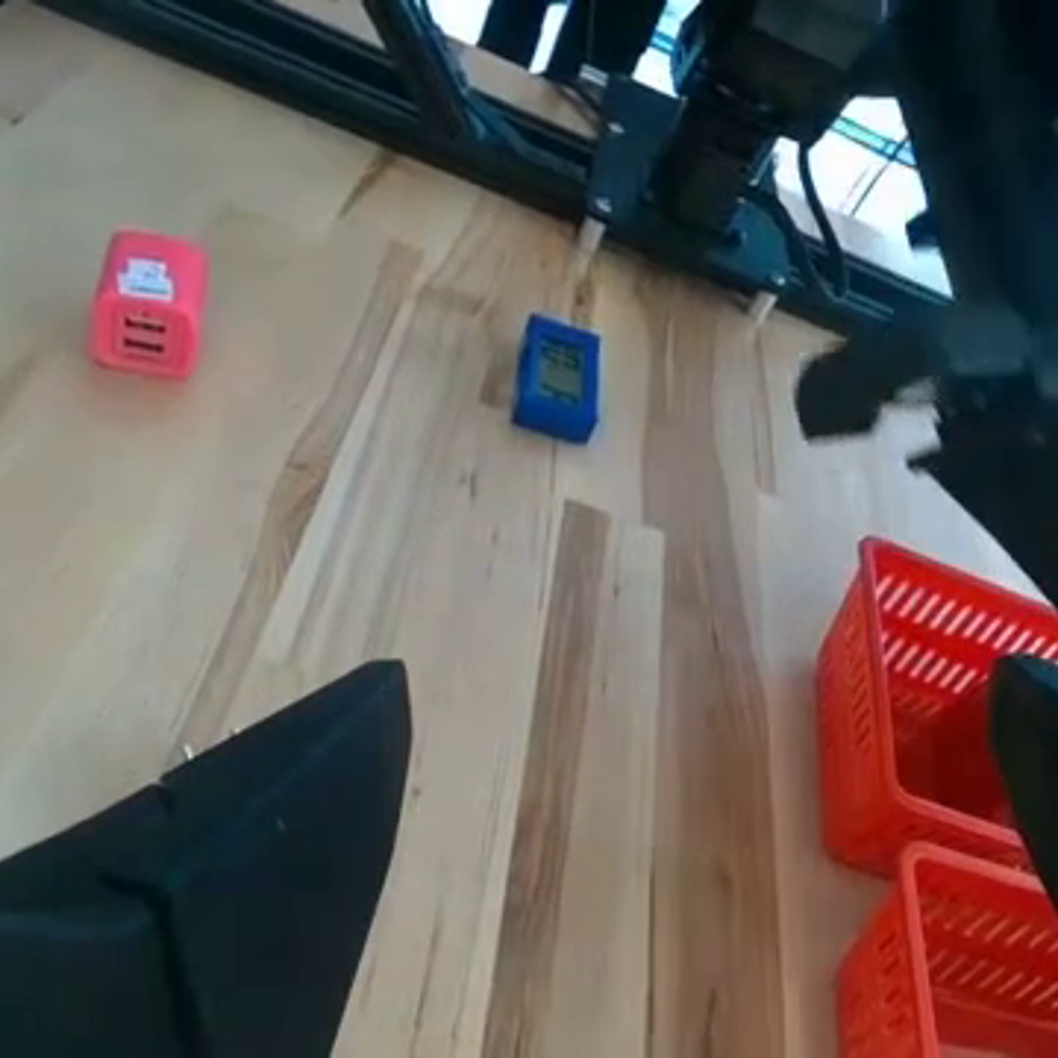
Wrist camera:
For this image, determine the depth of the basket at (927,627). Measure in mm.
The depth is 374 millimeters.
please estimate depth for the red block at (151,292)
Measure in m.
I'd say 0.325 meters.
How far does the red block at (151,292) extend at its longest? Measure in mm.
around 50 millimeters
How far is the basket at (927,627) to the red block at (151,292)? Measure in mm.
About 311 millimeters.
